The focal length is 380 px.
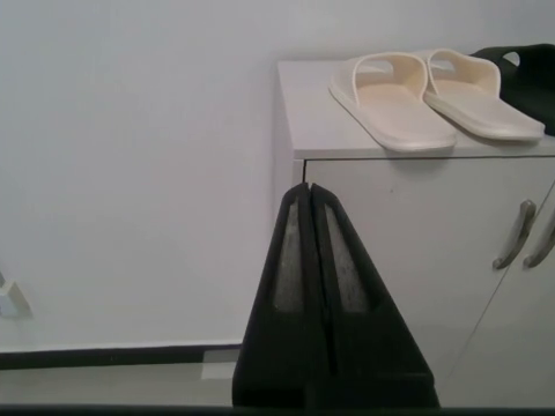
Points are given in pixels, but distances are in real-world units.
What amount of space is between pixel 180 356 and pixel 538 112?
0.821m

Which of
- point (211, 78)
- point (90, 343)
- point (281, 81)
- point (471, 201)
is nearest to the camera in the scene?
point (471, 201)

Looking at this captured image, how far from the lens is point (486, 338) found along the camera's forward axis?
1.605 feet

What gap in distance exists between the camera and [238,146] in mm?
588

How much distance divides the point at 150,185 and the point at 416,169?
44.0cm

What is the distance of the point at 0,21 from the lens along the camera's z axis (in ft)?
1.550

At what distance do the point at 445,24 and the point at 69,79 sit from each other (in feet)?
1.710

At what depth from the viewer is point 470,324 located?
1.535 ft

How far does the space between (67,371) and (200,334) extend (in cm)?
32.5

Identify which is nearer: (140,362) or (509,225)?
(509,225)

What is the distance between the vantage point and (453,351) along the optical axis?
1.661 ft

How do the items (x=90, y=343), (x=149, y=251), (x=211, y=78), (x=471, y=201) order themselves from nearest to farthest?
1. (x=471, y=201)
2. (x=211, y=78)
3. (x=149, y=251)
4. (x=90, y=343)

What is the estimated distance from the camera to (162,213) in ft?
2.130

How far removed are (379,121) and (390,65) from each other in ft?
0.307

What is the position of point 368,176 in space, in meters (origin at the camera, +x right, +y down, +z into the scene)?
(0.076, -0.027, 0.319)

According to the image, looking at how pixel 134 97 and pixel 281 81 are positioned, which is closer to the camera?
pixel 281 81

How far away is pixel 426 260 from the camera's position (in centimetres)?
38.8

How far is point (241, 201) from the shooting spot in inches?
25.37

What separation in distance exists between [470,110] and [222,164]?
0.374m

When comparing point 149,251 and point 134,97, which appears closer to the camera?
point 134,97

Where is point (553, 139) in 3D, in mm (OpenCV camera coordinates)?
(244, -61, 332)

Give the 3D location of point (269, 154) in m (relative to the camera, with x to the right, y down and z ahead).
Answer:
(-0.013, -0.085, 0.599)

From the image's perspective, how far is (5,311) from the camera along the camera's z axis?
728 mm
